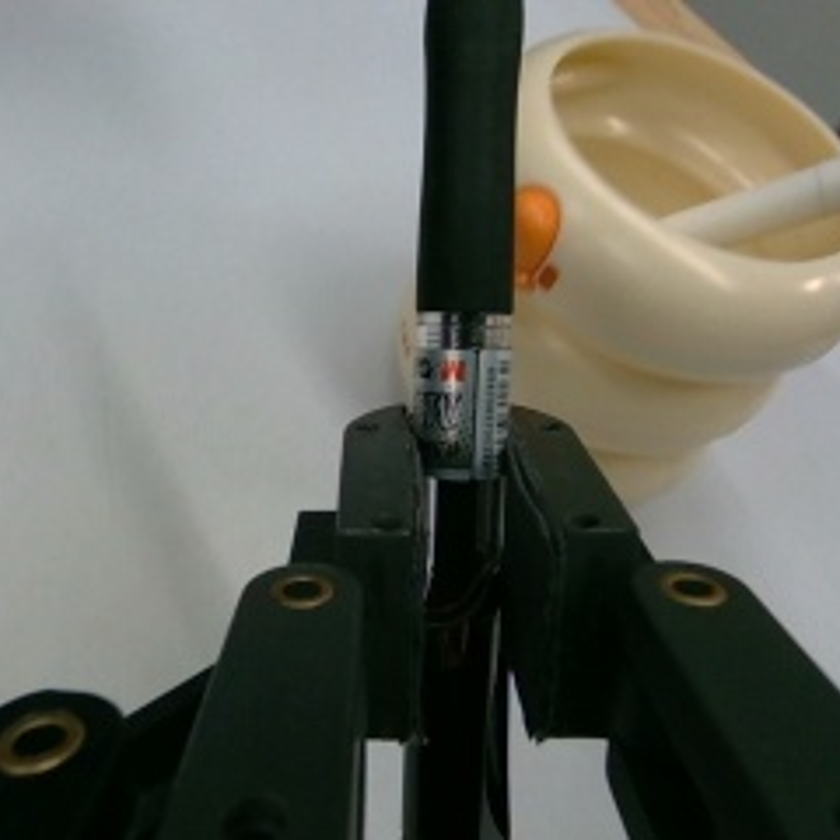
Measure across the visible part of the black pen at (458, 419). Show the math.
True size ≈ 1.2 cm
Endpoints: (410, 419), (505, 420)
Size in the image = √((505 − 410)² + (420 − 419)²) = 95 px
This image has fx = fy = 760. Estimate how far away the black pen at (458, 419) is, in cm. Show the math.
Depth = focal length × true size / size in the image = 760 × 1.2 / 95 = 9.6 cm
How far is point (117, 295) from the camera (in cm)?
23.4
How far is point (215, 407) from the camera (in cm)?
22.1
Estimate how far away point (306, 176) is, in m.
0.28
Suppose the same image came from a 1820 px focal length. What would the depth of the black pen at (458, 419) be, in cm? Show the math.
Depth = focal length × true size / size in the image = 1820 × 1.2 / 95 = 23.0 cm
